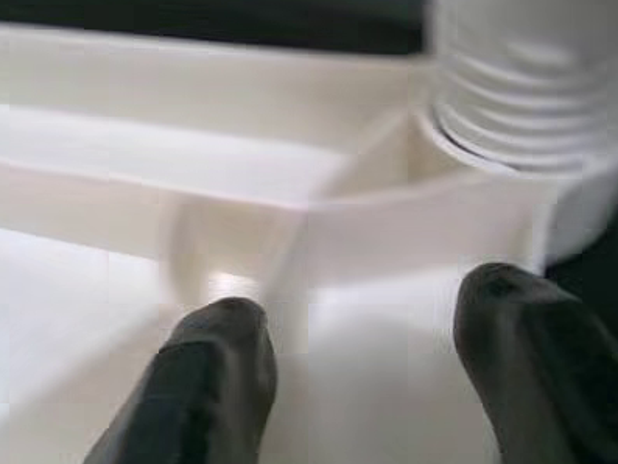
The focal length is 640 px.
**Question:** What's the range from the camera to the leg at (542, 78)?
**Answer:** 15.4 cm

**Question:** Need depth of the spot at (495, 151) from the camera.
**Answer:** 16.9 cm

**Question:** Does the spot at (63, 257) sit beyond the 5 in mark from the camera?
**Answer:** yes

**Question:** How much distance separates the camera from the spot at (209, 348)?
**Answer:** 7.7 cm

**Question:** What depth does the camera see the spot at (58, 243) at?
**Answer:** 22.2 cm

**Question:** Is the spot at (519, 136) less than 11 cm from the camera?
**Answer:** no

